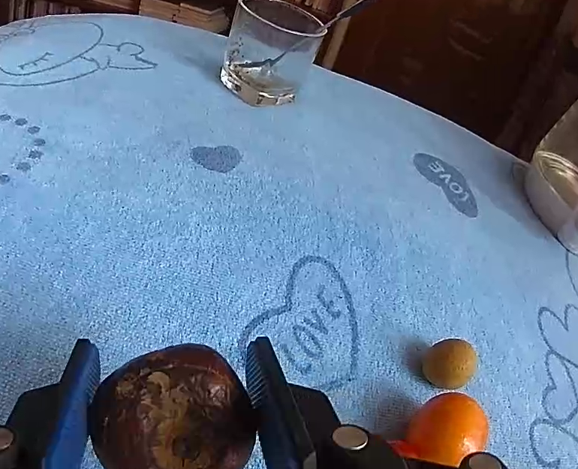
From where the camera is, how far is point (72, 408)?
0.084 meters

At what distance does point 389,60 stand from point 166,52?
5.586ft

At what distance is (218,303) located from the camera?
20.4cm

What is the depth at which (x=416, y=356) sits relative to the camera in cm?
23.0

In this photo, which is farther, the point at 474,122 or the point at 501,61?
the point at 474,122

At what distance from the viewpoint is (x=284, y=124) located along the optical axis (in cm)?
35.2

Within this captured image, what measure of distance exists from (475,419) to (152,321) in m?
0.144

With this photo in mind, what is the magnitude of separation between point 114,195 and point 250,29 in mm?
188

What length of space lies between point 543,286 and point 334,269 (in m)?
0.199

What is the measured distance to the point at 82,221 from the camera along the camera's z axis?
20.3 cm

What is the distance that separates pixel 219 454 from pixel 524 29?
211.7 centimetres

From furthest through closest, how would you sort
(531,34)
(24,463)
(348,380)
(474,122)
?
(474,122), (531,34), (348,380), (24,463)

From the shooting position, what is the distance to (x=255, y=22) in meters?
0.325

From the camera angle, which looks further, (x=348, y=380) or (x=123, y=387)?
(x=348, y=380)

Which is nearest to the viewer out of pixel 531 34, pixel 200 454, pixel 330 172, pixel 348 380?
pixel 200 454

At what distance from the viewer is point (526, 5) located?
1618 millimetres

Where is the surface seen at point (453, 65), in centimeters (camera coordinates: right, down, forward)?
(75.3, -71.2, 184.0)

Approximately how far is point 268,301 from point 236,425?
0.368 ft

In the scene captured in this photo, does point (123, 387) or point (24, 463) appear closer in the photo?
point (24, 463)

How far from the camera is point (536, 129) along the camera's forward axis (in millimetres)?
1360

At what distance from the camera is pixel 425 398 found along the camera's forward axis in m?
0.211

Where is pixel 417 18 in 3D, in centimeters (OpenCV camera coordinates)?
(59.0, -89.0, 176.1)

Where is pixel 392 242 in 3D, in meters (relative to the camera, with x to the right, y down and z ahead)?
(0.066, 0.005, 0.288)
